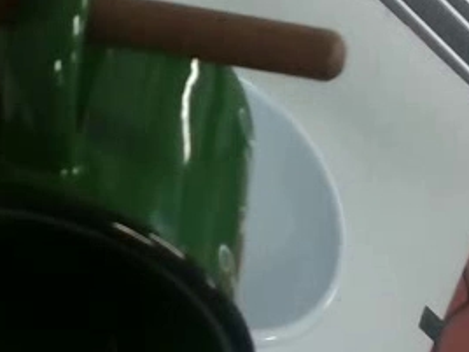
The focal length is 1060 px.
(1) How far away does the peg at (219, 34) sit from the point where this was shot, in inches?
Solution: 7.3 in
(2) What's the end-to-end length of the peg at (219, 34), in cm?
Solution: 4.6 cm
